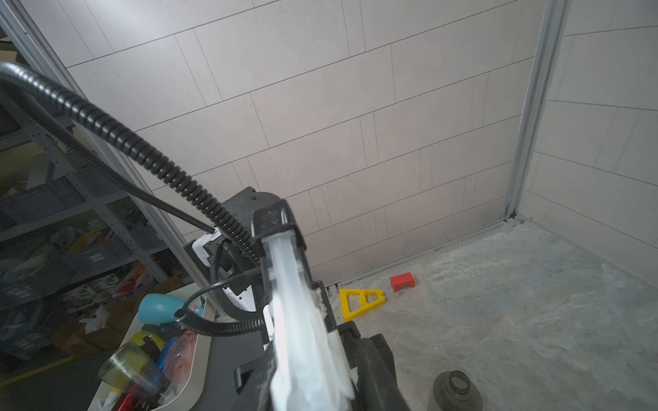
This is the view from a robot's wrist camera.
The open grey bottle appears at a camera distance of 350 mm.
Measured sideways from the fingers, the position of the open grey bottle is 207 mm to the right.
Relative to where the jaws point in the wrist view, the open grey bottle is 289 mm down.
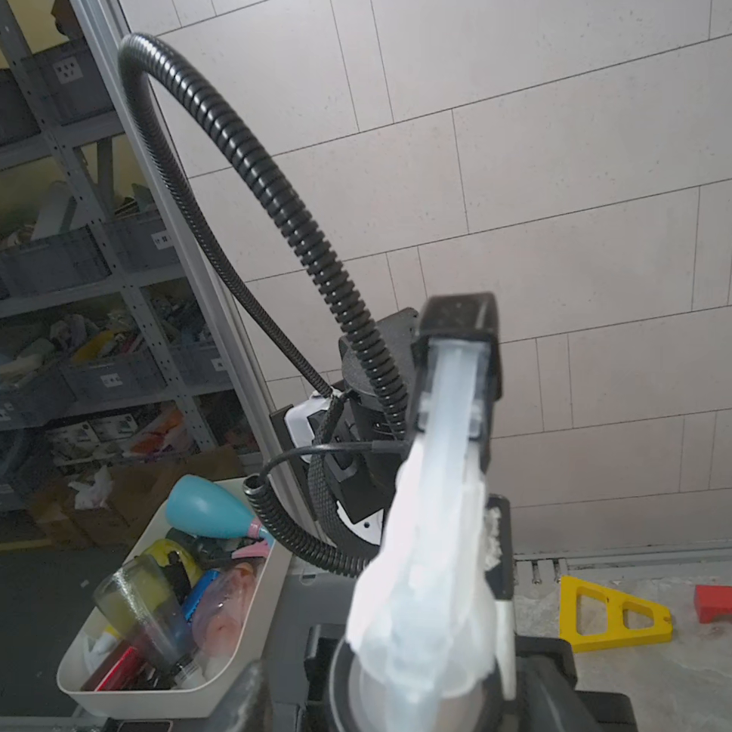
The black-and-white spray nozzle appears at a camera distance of 78 mm.
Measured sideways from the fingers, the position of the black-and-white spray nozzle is 5 mm to the right.
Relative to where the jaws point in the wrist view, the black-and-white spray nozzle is 34 mm up.
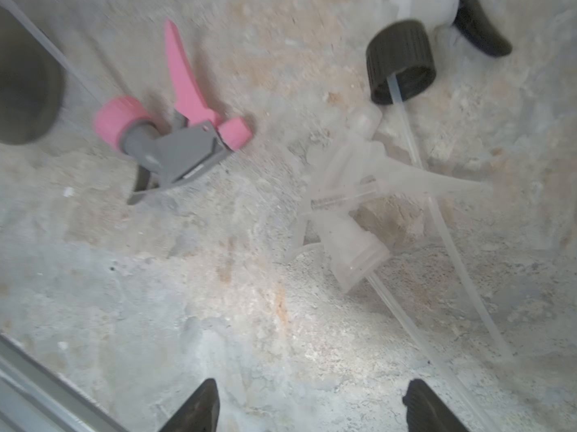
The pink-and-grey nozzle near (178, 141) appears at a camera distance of 166 mm.
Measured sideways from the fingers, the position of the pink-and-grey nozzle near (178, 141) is 83 mm to the left.
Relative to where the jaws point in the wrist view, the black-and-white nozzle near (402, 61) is 99 mm up.
